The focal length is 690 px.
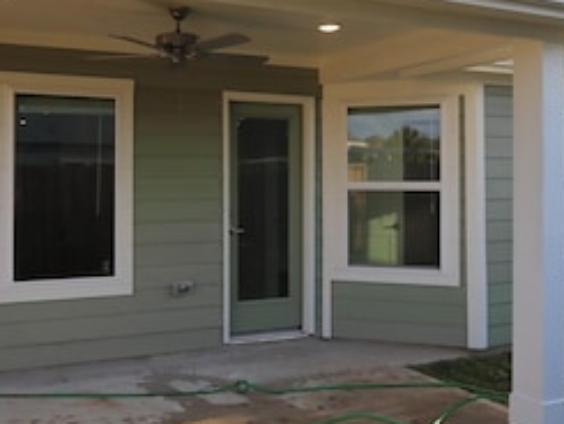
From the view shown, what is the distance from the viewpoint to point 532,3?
374cm

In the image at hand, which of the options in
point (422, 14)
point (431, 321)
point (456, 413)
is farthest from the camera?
point (431, 321)

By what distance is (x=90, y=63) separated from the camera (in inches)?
198

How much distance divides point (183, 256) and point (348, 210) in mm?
1545

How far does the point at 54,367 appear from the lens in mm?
5035

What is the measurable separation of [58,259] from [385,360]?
8.58ft

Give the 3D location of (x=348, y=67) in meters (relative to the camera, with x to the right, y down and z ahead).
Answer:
(0.53, -1.20, 5.70)

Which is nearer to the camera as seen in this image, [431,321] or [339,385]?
[339,385]

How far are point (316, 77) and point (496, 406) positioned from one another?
3.02m

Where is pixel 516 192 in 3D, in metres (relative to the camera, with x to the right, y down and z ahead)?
(1.33, -0.13, 4.17)

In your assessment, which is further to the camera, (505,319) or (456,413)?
(505,319)

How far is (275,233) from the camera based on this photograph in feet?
20.0

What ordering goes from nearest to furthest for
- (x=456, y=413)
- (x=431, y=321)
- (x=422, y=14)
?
(x=422, y=14) < (x=456, y=413) < (x=431, y=321)

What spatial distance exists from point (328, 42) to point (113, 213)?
6.81ft

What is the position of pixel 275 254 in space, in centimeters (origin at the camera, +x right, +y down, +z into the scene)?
(-9, 36, 610)

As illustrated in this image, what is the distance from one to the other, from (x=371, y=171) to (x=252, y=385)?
2318 millimetres

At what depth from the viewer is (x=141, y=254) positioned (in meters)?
5.39

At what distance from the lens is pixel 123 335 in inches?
210

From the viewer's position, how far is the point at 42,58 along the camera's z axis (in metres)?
4.84

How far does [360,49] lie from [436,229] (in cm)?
174

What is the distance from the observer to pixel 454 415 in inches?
170

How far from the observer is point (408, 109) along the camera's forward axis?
240 inches

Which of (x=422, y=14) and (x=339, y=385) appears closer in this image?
(x=422, y=14)
